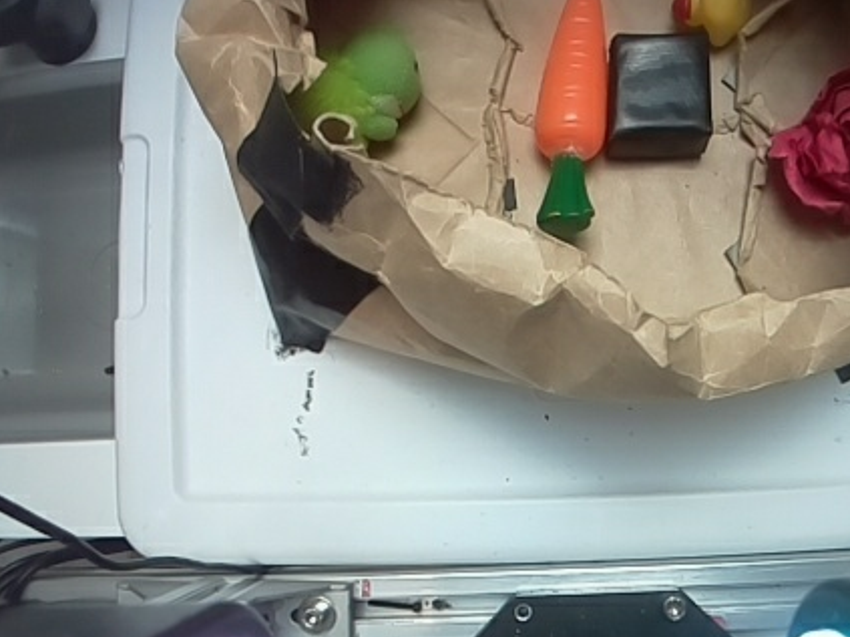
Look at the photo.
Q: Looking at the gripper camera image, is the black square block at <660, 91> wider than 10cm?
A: No.
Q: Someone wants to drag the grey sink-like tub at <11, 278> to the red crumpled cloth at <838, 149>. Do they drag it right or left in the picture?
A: right
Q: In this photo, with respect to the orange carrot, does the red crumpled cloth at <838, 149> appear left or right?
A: right
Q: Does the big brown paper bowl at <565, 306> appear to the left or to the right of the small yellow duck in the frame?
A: left
